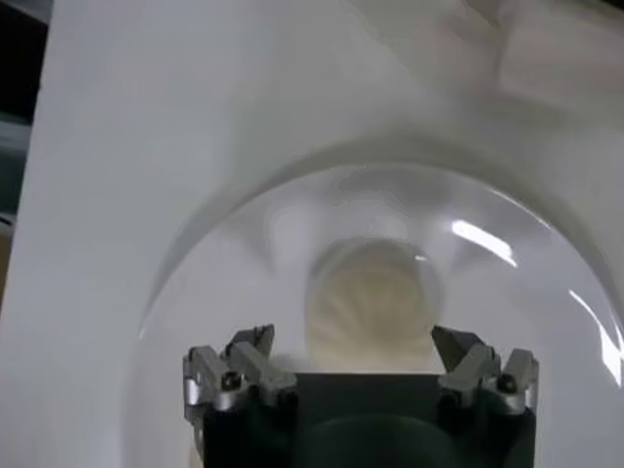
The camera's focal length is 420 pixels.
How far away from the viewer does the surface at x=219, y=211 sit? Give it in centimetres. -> ~27 cm
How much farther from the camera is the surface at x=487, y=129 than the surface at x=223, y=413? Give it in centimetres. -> ~12 cm
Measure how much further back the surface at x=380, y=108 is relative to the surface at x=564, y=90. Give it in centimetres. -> ~13 cm
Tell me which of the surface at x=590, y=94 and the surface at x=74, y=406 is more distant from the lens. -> the surface at x=74, y=406
